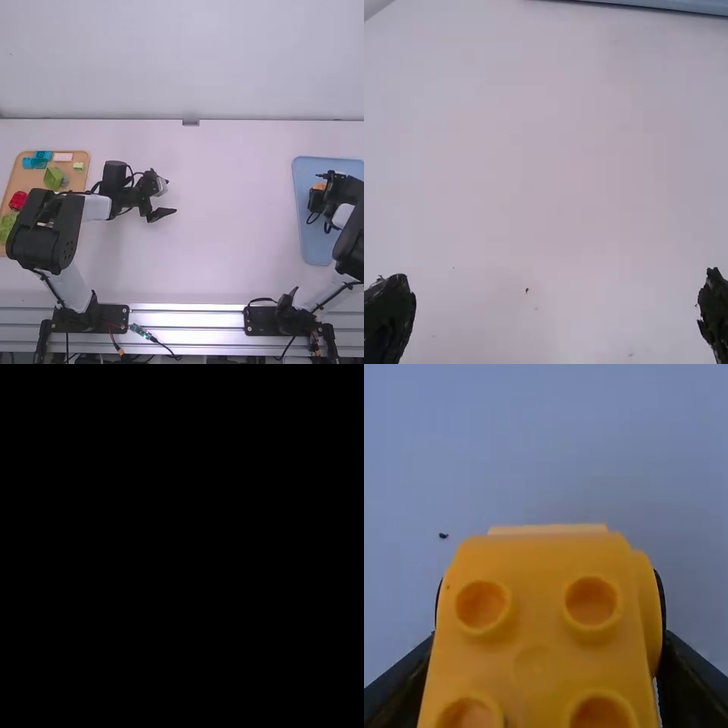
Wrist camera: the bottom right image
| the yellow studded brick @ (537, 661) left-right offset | 0.3 cm left |
